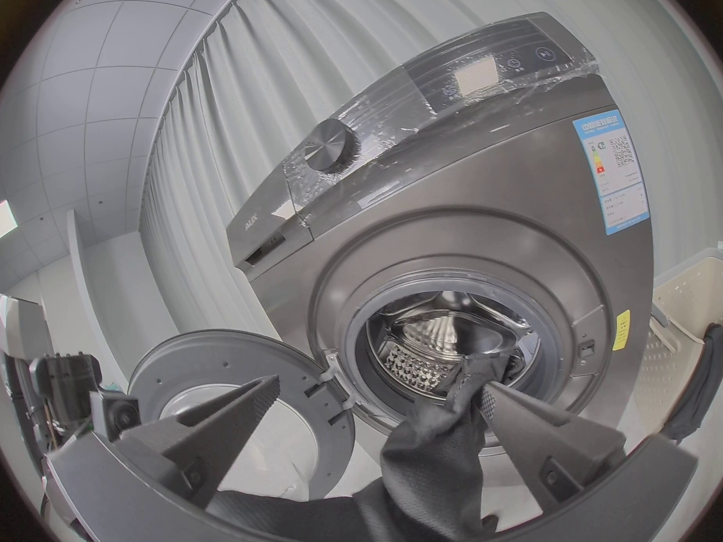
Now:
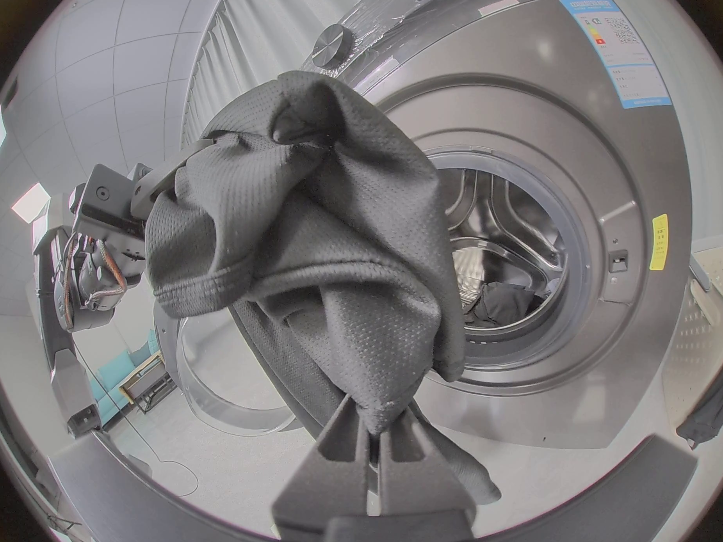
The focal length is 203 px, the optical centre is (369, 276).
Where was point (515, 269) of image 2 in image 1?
[484, 330]
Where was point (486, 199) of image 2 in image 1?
hidden
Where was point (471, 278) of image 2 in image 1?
[444, 341]
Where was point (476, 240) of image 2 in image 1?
[448, 311]
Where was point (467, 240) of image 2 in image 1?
[439, 312]
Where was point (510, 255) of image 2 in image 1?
[480, 320]
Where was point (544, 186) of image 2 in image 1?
[527, 304]
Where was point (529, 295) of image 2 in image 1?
[505, 360]
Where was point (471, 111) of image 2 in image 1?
[468, 240]
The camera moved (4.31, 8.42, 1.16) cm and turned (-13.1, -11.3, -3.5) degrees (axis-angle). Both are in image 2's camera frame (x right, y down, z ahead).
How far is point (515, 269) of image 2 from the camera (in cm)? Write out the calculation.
Match in image 1: (484, 330)
Lens distortion: too large to triangulate
Depth ≈ 46.1 cm
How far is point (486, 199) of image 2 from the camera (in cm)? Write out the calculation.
Match in image 1: hidden, so can't triangulate
Depth ≈ 40.6 cm
